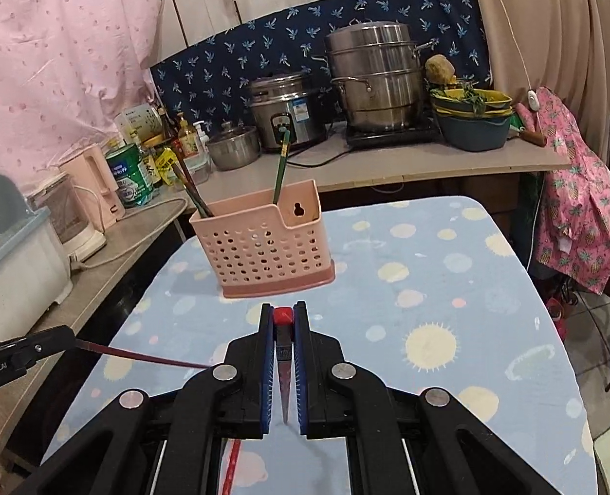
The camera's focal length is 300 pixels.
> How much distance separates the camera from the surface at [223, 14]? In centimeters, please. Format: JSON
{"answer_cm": 100.6}
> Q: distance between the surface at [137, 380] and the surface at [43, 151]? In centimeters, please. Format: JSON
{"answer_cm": 78.3}
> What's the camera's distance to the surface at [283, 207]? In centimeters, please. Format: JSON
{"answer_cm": 45.6}
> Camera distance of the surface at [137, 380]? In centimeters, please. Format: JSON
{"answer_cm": 36.1}
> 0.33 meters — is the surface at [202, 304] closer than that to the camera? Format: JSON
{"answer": false}
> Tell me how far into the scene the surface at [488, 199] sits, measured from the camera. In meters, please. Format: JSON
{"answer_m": 0.755}
